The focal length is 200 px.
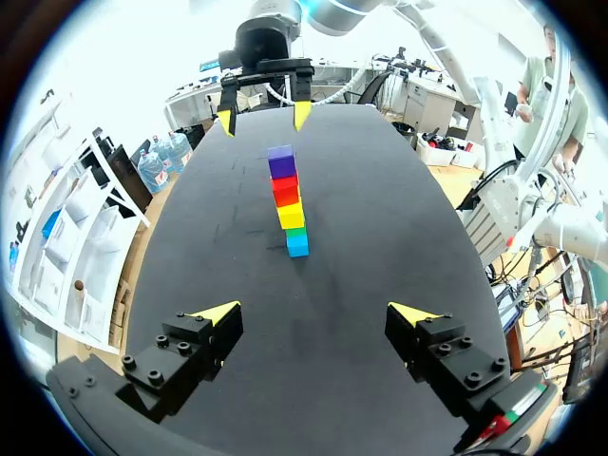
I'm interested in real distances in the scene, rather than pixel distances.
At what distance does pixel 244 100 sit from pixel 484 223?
226.6 centimetres

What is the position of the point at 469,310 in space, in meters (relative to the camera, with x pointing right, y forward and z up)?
(0.258, 0.236, -0.129)

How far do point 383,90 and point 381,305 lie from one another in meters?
2.795

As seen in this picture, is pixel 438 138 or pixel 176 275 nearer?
pixel 176 275

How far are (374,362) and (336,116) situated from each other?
2.379 ft

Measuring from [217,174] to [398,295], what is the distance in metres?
0.481

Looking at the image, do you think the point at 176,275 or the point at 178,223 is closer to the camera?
the point at 176,275

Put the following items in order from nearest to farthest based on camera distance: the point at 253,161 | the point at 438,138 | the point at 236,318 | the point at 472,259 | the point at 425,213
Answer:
1. the point at 236,318
2. the point at 472,259
3. the point at 425,213
4. the point at 253,161
5. the point at 438,138

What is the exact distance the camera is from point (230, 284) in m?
0.285

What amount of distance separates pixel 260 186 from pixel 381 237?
0.267 m

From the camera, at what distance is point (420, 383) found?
0.184 meters

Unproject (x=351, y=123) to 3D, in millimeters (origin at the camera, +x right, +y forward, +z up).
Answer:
(130, 591, 362)

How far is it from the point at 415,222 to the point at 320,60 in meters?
2.571

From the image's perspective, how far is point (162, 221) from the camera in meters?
0.368

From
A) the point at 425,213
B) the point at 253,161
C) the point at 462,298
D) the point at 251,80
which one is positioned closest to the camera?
the point at 251,80

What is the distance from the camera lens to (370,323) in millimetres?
246

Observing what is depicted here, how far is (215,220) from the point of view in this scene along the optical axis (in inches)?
14.25

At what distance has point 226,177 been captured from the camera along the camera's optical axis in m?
0.443

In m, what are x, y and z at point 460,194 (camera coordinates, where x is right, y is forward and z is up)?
(1.368, 1.472, 0.354)

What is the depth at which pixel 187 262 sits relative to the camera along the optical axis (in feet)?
1.009

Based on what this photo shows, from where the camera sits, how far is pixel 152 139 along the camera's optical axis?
1536mm

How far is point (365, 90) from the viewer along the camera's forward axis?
3.428ft

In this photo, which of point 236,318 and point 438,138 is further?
point 438,138
